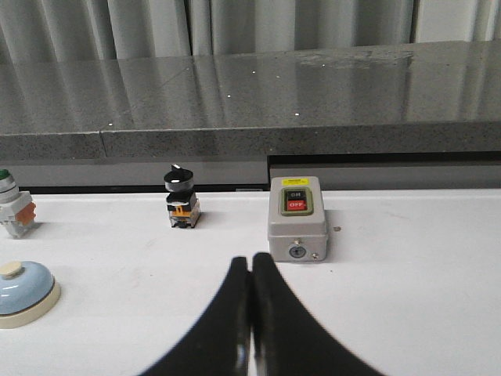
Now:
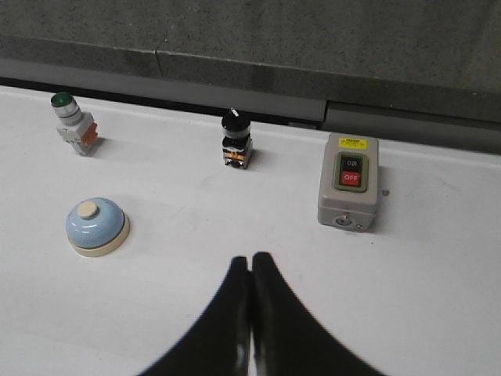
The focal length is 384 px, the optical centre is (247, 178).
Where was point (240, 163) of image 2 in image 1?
[187, 222]
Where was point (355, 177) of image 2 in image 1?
[300, 203]
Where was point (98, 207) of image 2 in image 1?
[23, 267]
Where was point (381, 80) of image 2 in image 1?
[310, 127]
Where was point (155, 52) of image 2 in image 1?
[99, 132]
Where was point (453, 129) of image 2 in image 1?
[388, 170]
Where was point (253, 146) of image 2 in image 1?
[200, 209]
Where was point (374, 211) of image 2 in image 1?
[324, 232]
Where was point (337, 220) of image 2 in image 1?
[291, 251]
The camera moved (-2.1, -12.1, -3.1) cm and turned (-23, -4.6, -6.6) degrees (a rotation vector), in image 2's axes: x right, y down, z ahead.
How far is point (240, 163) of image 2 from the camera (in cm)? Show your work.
Same point in image 1: (187, 222)
Lens distortion: small
With the camera's turn undone = (187, 222) rotated by (23, 4.6, 6.6) degrees = (221, 59)
Disparity in y = 59 − 163 = -104 px
Pixels from centre = 59 − 178 = -119 px
Depth = (focal length × move down − pixels from centre × move ahead) / disparity = (384 × (-12.1) − (-119) × (-3.1)) / (-104) = (-4646.4 − 368.9) / (-104) = -5015.3 / (-104) = 48.2 cm
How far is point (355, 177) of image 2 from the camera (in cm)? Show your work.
Same point in image 1: (300, 203)
Lens distortion: small
With the camera's turn undone = (300, 203) rotated by (23, 4.6, 6.6) degrees = (342, 52)
Disparity in y = 52 − 177 = -125 px
Pixels from centre = 52 − 178 = -126 px
Depth = (focal length × move down − pixels from centre × move ahead) / disparity = (384 × (-12.1) − (-126) × (-3.1)) / (-125) = (-4646.4 − 390.6) / (-125) = -5037 / (-125) = 40.3 cm
